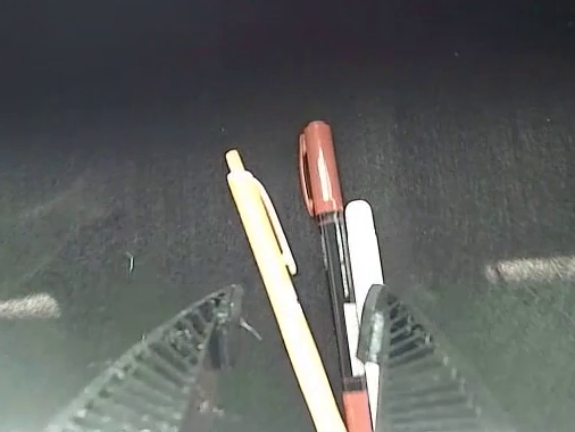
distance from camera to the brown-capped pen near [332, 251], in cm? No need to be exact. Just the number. 22
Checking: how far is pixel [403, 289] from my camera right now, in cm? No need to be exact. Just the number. 22
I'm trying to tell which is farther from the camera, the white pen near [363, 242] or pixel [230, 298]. white pen near [363, 242]
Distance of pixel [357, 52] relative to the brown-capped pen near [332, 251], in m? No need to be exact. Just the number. 0.10
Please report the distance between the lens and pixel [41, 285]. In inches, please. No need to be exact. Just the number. 9
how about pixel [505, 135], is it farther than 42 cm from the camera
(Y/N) N
